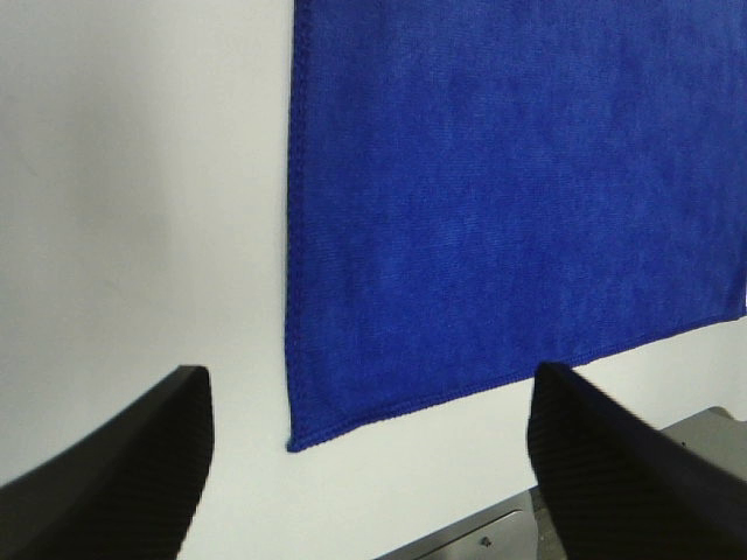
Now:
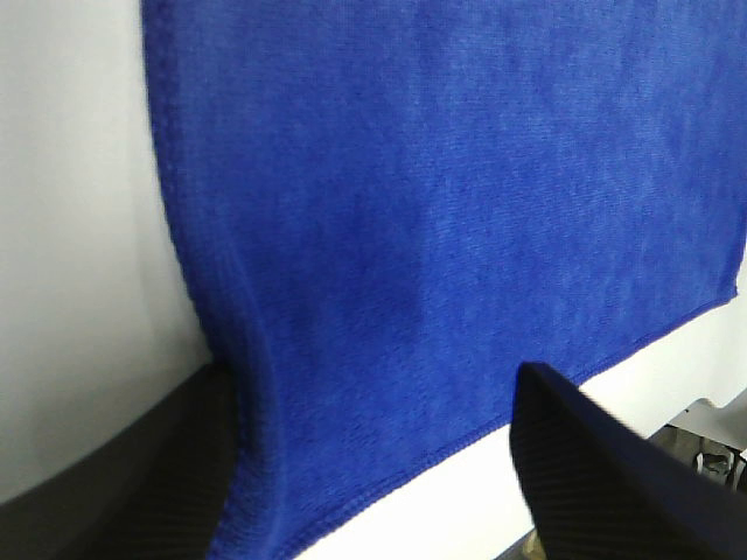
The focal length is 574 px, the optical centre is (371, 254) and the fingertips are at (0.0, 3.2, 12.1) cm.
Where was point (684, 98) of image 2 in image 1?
[674, 141]
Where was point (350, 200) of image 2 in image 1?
[405, 197]
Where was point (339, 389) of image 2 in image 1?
[396, 323]
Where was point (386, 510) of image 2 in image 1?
[430, 417]
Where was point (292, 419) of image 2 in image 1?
[365, 337]
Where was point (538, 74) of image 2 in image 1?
[540, 120]
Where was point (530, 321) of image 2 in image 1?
[540, 302]
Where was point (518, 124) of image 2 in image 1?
[525, 154]
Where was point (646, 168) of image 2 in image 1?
[640, 194]
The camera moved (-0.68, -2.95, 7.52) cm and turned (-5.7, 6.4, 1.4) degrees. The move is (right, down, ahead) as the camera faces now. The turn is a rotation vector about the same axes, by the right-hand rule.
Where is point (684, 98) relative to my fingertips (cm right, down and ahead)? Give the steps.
Match in image 1: (674, 141)
Lens distortion: small
Without the rotation = (674, 141) rotated by (5.7, -6.4, -1.4) degrees = (599, 81)
Shift in x = 599 - 684 = -85 px
Pixels from centre = 599 - 371 = 228 px
Depth = (focal length * move right - pixels from centre * move ahead) / shift = (574 * (-0.68) - 228 * 7.52) / (-85) = (-390.32 - 1714.56) / (-85) = -2104.88 / (-85) = 24.8 cm
Right of the camera ≈ 13.4 cm
Down from the camera ≈ -6.6 cm
Offset = (right, down, depth) - fingertips = (13.4, -6.6, 24.8) - (0.0, 3.2, 12.1) = (13.4, -9.8, 12.7) cm
Would the fingertips close on that exact spot? no
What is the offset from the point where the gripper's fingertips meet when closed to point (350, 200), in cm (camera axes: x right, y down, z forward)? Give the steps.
Match in image 1: (405, 197)
Lens distortion: small
Without the rotation = (405, 197) rotated by (5.7, -6.4, -1.4) degrees = (339, 138)
Shift in y = 138 - 200 = -62 px
Pixels from centre = 138 - 254 = -116 px
Depth = (focal length * move down - pixels from centre * move ahead) / shift = (574 * (-2.95) - (-116) * 7.52) / (-62) = (-1693.3 - (-872.32)) / (-62) = -820.98 / (-62) = 13.2 cm
Right of the camera = (x - centre x) * depth / focal length = (350 - 371) * 13.2 / 574 = -0.5 cm
Down from the camera = (y - centre y) * depth / focal length = (200 - 254) * 13.2 / 574 = -1.2 cm
Offset = (right, down, depth) - fingertips = (-0.5, -1.2, 13.2) - (0.0, 3.2, 12.1) = (-0.5, -4.4, 1.1) cm
Would the fingertips close on that exact spot? no
